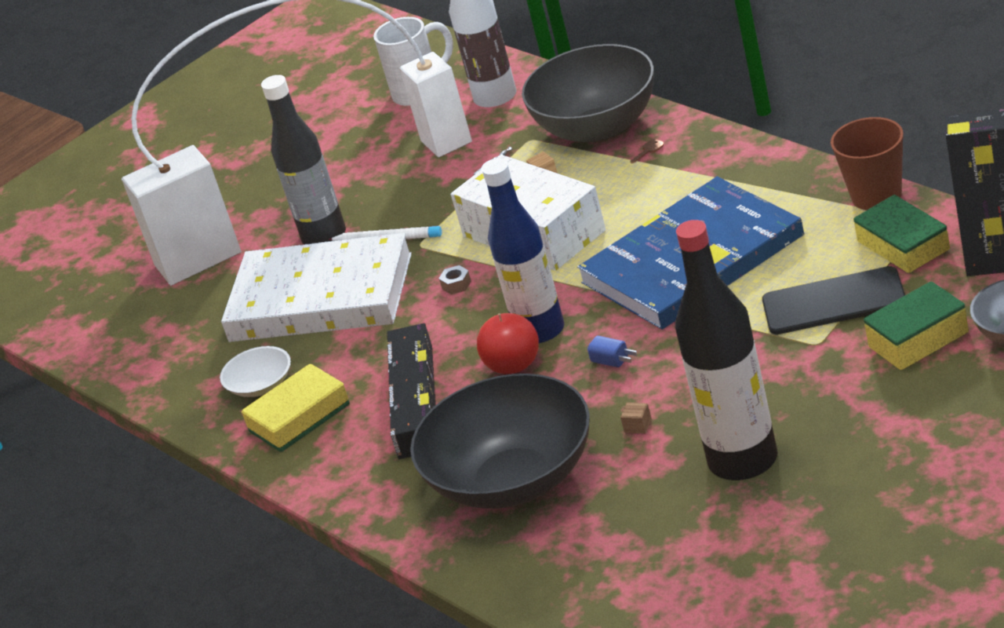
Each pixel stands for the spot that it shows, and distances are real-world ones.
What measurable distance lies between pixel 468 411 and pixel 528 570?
24.4 cm

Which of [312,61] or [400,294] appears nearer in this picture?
[400,294]

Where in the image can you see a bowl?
(502, 440)

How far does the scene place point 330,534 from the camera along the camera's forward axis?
2.707 metres

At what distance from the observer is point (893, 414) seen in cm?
265.0

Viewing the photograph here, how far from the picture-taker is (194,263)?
317.1cm

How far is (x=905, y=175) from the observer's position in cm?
454.4

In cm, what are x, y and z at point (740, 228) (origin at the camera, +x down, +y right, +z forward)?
(-10.1, 28.2, 294.1)

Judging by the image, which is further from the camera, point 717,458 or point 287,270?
point 287,270

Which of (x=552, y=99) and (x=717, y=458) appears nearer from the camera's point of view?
(x=717, y=458)

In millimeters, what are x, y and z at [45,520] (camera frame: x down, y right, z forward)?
(357, -791, 4311)

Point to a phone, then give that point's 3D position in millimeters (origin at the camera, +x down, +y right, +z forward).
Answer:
[831,300], at (-16, 373, 2816)

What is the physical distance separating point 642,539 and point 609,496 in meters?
0.084

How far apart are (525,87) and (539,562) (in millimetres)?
842

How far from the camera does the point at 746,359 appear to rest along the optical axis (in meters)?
2.542

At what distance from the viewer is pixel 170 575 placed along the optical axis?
411.4 centimetres

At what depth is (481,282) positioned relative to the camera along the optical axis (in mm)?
3020

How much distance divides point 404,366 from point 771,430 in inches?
18.39

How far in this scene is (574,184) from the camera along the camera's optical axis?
118.86 inches
